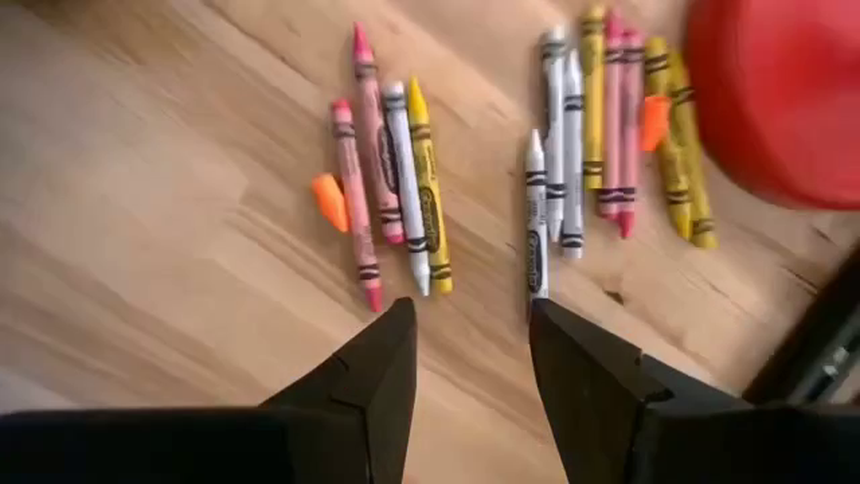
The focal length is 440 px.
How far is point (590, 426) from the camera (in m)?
0.073
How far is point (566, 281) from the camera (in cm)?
20.6
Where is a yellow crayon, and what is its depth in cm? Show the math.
Position in the image: (419, 120)
Edges: (413, 77), (443, 294)
Apparent size = sqrt((443 - 413)**2 + (294 - 77)**2) = 219 px
Real size ~ 9.5 cm
Depth = focal length * real size / apparent size = 440 * 9.5 / 219 = 19.1 cm
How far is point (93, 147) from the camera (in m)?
0.180
